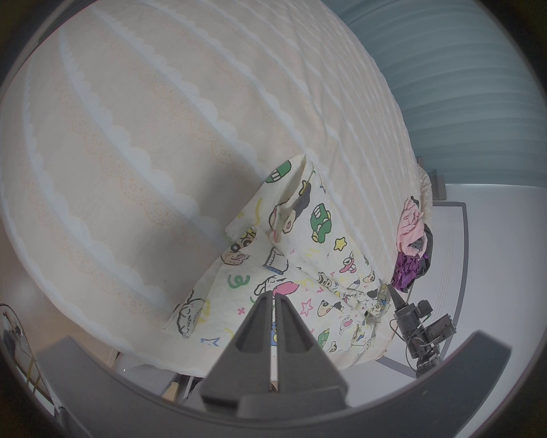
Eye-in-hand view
Question: When you look at this photo, can you tell me which of the two, the spot at pixel (316, 156) or the spot at pixel (187, 100), is positioned farther away from the camera that took it?
Answer: The spot at pixel (316, 156), by depth.

Question: Distance of the spot at pixel (187, 100) relative to the spot at pixel (312, 290) in cm?
Answer: They're about 24.6 cm apart.

Question: The spot at pixel (312, 290) is how far from the camera in cm?
Answer: About 16.7 cm.

Question: If I'm looking through this camera, how far away is the spot at pixel (326, 305) in cm?
Answer: Maybe 19.3 cm.

Question: If I'm looking through this camera, how far away is the spot at pixel (294, 165) in cm?
Answer: It's roughly 16.0 cm from the lens.

Question: How much distance lies between the spot at pixel (316, 156) and the spot at pixel (326, 305), point to point in cm?
Answer: Best guess: 21.6 cm.

Question: Camera-to-spot at pixel (161, 264) range in cm?
Answer: It's 10.2 cm away.

Question: Looking at this photo, what's the depth of the spot at pixel (325, 218) in cm?
Answer: 17.8 cm from the camera.

